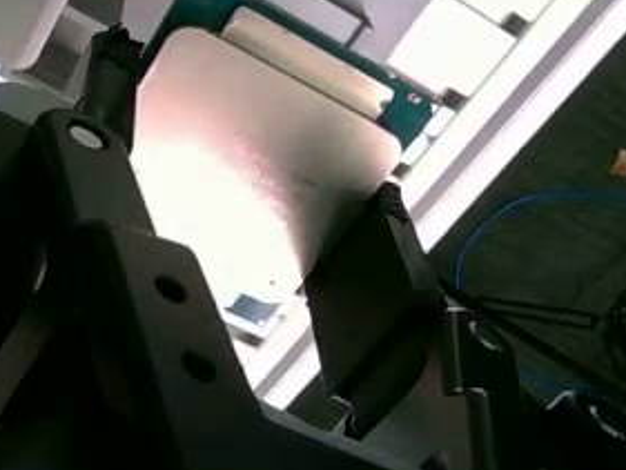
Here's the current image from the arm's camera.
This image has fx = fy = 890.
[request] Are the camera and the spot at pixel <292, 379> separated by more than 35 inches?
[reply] no
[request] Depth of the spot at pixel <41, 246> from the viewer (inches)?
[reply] 4.0 inches
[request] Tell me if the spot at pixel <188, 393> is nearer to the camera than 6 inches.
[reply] yes
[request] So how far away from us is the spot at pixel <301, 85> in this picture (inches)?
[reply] 6.0 inches
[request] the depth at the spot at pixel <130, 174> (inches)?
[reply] 4.3 inches
